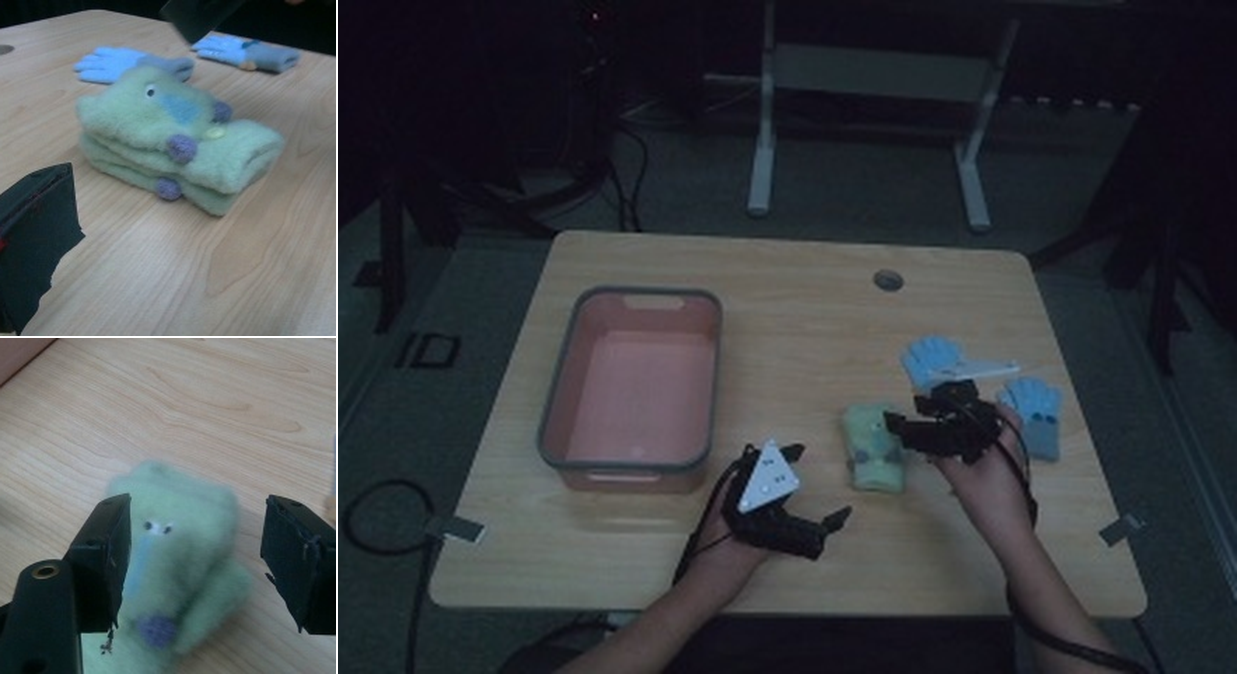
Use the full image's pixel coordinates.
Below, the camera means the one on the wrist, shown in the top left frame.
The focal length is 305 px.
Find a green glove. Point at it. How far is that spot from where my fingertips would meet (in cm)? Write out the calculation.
Where the fingertips would meet: pixel (213, 188), depth ≈ 11.4 cm
Green glove: pixel (178, 140), depth ≈ 16.3 cm
Forward = object depth - fingertip depth = 16.3 - 11.4 = 4.9 cm
Right of the fingertips ≈ -1.4 cm
Down from the fingertips ≈ -2.2 cm
Straight-line distance = √(forward² + right² + down²) = √(4.9² + (-1.4)² + (-2.2)²) = 5.6 cm
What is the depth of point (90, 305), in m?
0.13
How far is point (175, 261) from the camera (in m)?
0.15
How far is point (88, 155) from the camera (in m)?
0.20
